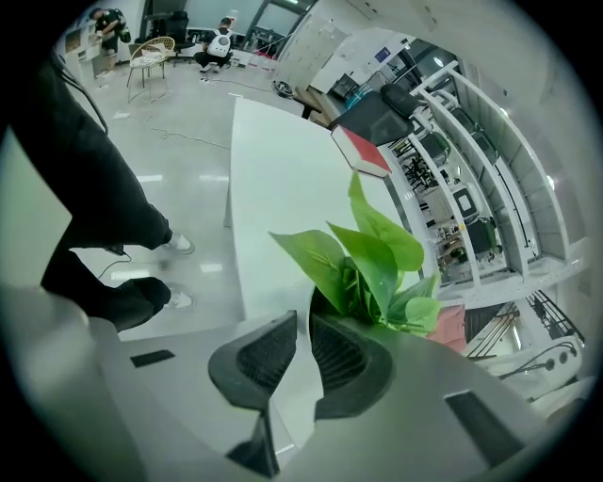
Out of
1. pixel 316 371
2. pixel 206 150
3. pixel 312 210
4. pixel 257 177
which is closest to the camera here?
pixel 316 371

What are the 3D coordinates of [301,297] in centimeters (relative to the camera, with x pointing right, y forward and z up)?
(-0.3, 19.6, -8.1)

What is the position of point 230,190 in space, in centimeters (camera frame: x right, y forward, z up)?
(-10.9, 19.3, 7.7)

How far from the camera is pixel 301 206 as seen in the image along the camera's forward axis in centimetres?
25.4

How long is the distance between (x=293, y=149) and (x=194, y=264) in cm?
85.7

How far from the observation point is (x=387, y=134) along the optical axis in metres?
0.65

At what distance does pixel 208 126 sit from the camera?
1059 millimetres

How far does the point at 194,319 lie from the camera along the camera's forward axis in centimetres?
64.6

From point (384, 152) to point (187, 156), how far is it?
2.13m

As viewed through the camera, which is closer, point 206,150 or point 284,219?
point 284,219

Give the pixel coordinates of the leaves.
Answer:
(377,253)

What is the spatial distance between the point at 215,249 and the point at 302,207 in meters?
0.81

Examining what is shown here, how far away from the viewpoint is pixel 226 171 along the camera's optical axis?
3.368 ft

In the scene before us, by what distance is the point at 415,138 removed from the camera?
0.98m

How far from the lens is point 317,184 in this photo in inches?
11.89

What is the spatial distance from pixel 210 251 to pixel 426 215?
369.9 cm

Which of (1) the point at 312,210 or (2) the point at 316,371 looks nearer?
(2) the point at 316,371

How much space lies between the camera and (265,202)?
0.22 metres
